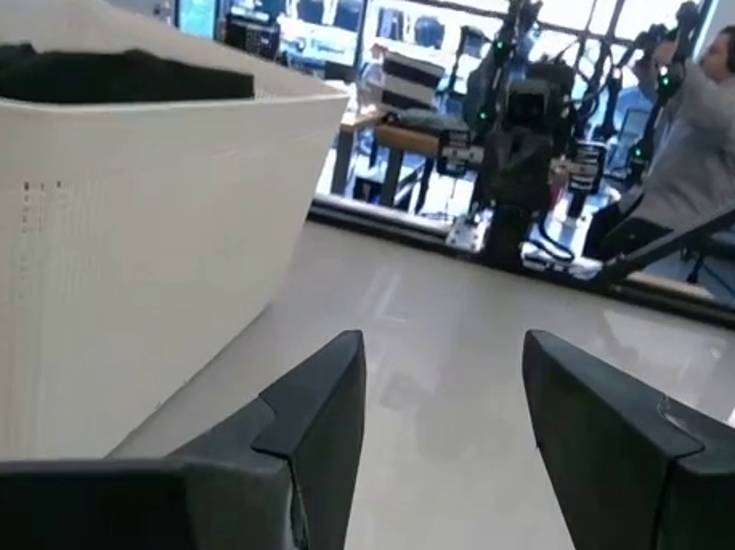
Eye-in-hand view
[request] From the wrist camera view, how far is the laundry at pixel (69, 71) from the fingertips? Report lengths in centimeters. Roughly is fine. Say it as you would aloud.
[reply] Forty-one centimetres.
